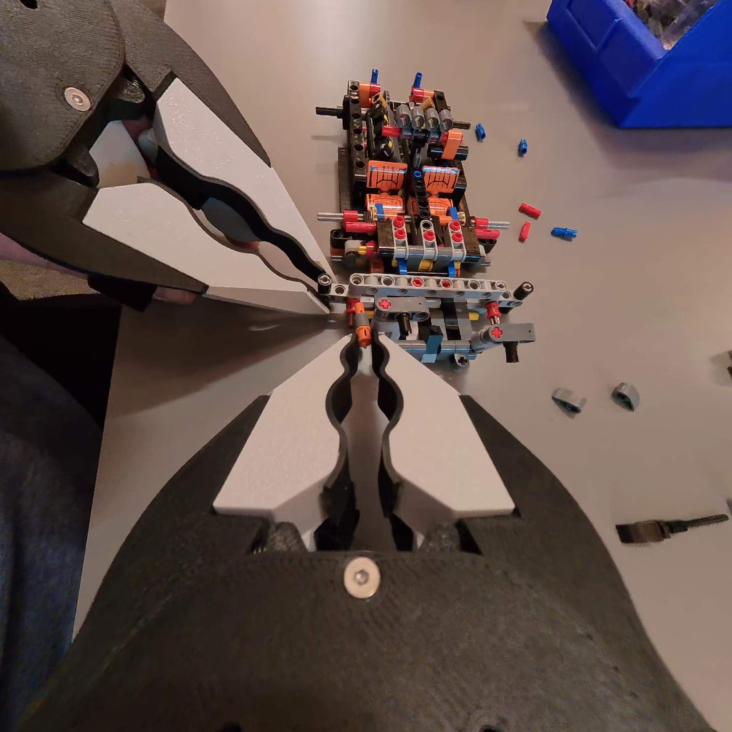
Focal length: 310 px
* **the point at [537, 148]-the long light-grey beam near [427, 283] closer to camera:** long light-grey beam near [427, 283]
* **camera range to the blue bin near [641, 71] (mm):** 234
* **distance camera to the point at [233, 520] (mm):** 61
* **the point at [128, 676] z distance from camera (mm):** 40
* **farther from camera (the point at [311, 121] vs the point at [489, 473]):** point at [311, 121]
